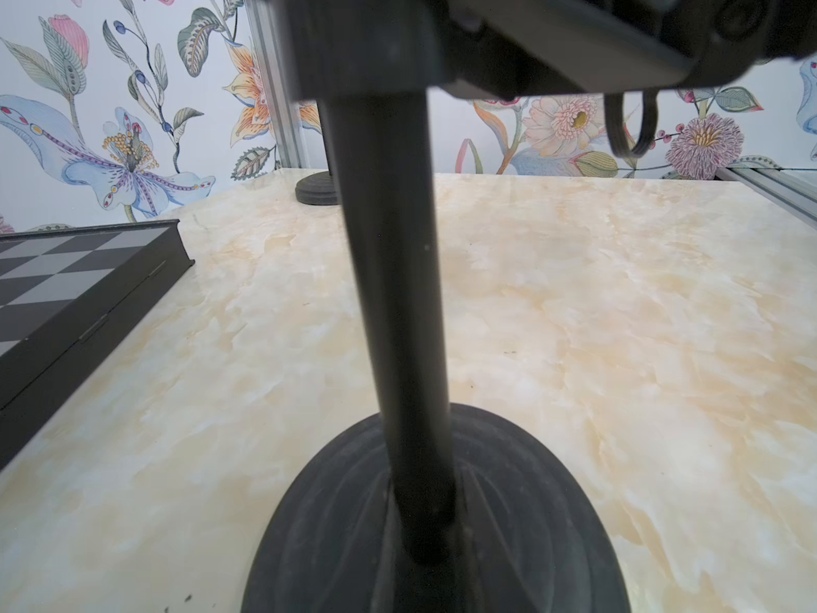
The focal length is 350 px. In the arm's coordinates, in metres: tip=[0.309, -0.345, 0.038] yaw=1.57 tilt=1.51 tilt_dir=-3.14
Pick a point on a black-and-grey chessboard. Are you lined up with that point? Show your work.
Black-and-grey chessboard: at (44, 294)
Where the gripper would land if it went straight down: (433, 570)
Offset right in the image: about -0.221 m
Offset up in the image: about 0.117 m
Image right, in the arm's axes = (cos(yaw), sin(yaw)) = (cos(1.57), sin(1.57)) = (0.001, 1.000)
Image up, in the arm's axes = (-sin(yaw), cos(yaw)) = (-1.000, 0.001)
Move = offset right * image right + offset up * image up = -0.221 * (0.001, 1.000) + 0.117 * (-1.000, 0.001) = (-0.117, -0.221) m
Goal = tip + move = (0.309, -0.345) + (-0.117, -0.221) = (0.192, -0.566) m
Length of the move = sqrt((-0.117)^2 + (-0.221)^2) = 0.250 m
Lined up (within 0.02 m)? 0.250 >= 0.02, so no
